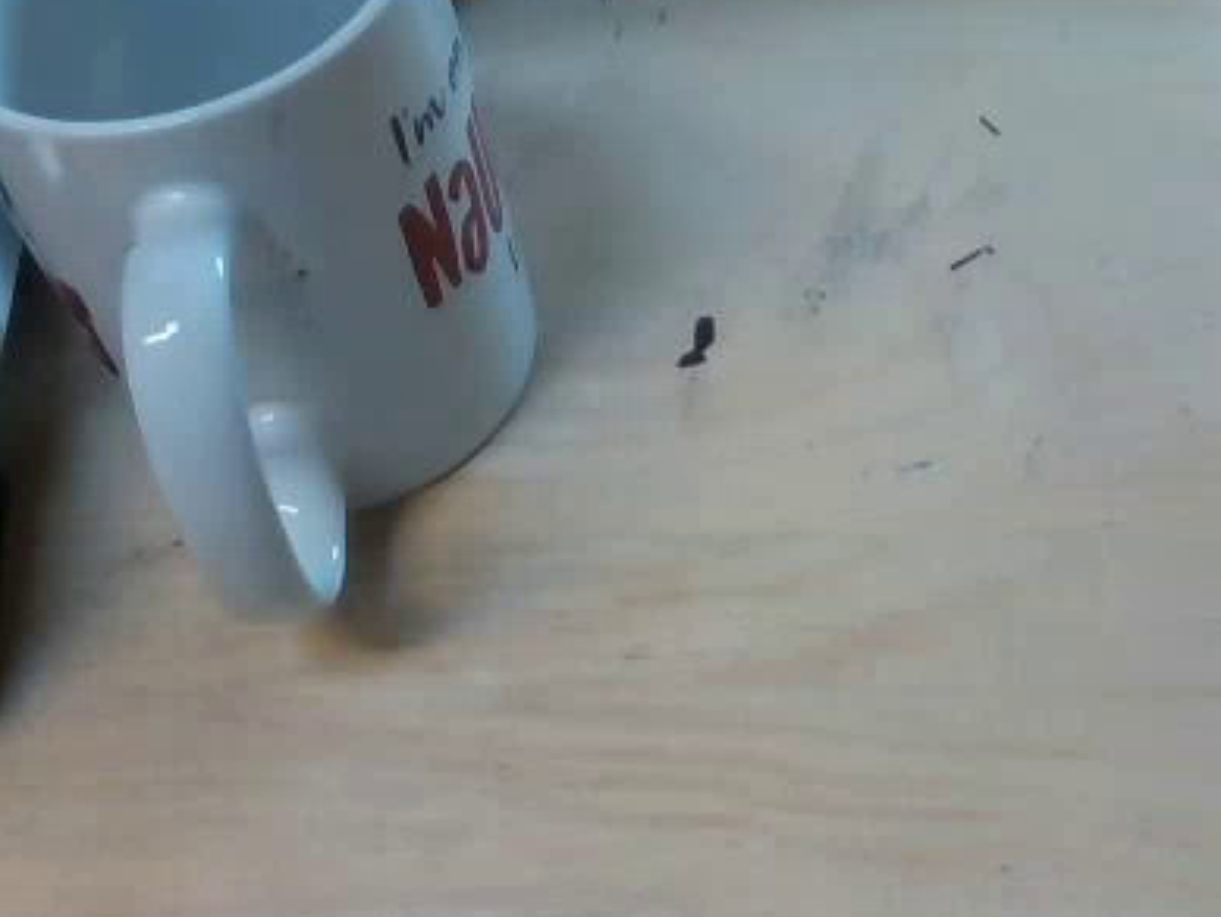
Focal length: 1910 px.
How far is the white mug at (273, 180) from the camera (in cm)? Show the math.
True size ≈ 7.4 cm
Opposite edges: (71, 293), (468, 72)
Size in the image = √((468 − 71)² + (293 − 72)²) = 454 px
Depth = focal length × true size ÷ size in the image = 1910 × 7.4 ÷ 454 = 31.1 cm
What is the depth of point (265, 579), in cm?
30.1
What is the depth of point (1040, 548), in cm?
33.4
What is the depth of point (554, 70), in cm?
42.0
